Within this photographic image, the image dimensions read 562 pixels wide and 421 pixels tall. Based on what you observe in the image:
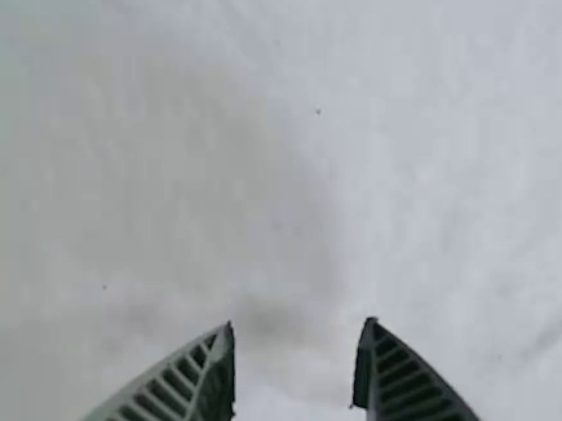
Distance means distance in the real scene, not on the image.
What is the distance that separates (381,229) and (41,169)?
0.080 metres

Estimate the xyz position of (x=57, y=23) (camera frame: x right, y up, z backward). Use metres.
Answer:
(-0.051, 0.042, -0.135)

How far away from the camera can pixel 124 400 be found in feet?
0.317

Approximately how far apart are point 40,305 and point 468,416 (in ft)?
0.315

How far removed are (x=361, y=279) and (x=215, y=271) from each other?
0.035 metres

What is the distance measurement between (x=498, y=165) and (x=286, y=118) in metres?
0.051

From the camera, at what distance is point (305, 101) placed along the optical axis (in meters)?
0.138

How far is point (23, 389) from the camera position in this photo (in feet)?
0.439

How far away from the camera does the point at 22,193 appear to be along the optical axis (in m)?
0.134

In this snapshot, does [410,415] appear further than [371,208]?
No

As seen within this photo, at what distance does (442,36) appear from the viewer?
0.140 metres

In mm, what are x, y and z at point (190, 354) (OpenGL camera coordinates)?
(-18, -28, -112)

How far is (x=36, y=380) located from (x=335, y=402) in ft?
0.232

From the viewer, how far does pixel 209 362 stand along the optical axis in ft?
0.357

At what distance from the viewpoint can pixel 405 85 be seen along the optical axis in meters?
0.139

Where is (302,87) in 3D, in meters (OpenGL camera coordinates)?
(0.005, 0.029, -0.138)

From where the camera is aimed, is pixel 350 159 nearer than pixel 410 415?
No

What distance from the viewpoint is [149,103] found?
0.136 metres

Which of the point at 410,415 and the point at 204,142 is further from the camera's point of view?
the point at 204,142

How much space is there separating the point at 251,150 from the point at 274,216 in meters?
0.016

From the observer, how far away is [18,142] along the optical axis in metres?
0.134
